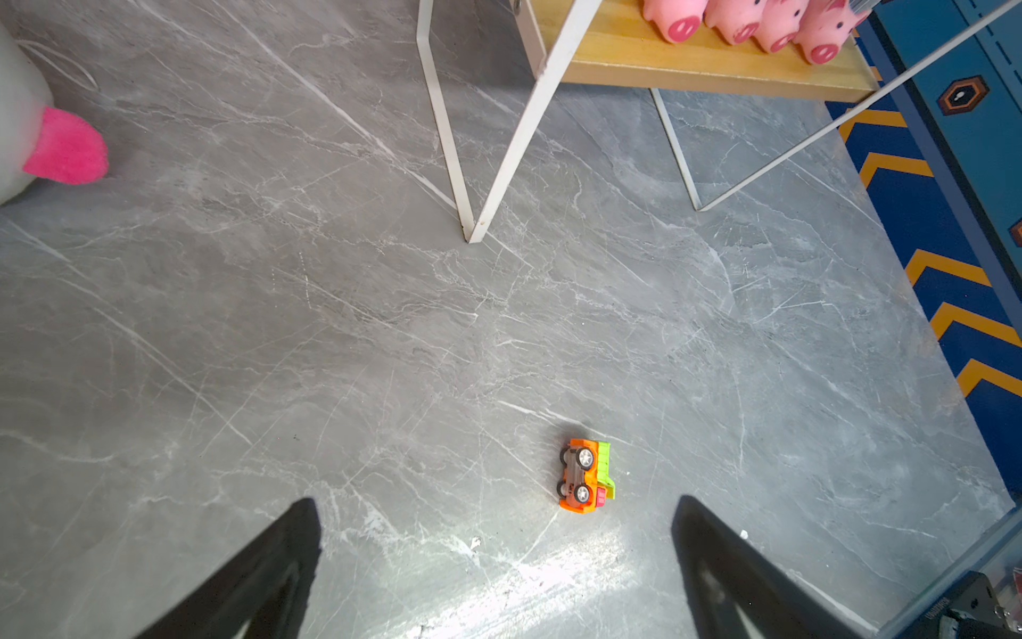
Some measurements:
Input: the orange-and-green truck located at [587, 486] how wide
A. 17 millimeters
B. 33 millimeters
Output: B. 33 millimeters
